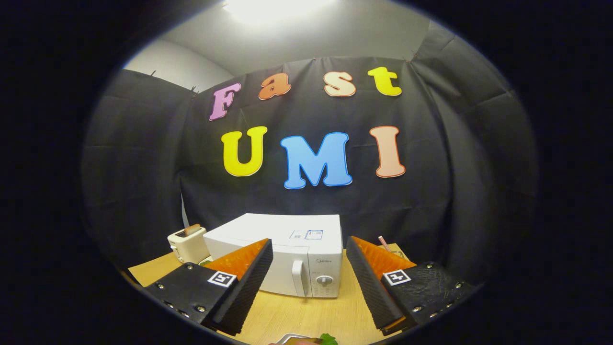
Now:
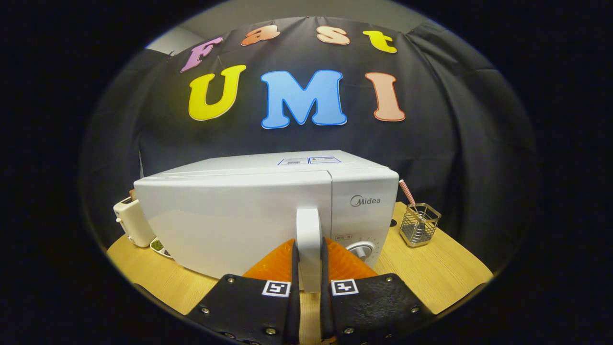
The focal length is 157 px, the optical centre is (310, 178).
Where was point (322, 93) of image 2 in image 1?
[331, 157]
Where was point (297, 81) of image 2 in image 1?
[310, 146]
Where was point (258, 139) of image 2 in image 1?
[282, 196]
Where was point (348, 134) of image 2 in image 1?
[353, 192]
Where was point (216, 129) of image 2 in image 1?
[250, 183]
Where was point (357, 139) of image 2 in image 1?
[359, 196]
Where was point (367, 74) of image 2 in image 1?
[371, 131]
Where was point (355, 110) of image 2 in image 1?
[359, 170]
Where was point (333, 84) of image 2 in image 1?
[340, 147]
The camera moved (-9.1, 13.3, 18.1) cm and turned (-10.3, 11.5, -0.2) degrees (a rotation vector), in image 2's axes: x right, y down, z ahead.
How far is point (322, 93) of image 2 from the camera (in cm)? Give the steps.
Match in image 1: (331, 157)
Lens distortion: too large to triangulate
Estimated depth ≈ 52.1 cm
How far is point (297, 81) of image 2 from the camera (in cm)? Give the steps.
Match in image 1: (310, 146)
Lens distortion: too large to triangulate
Estimated depth ≈ 50.9 cm
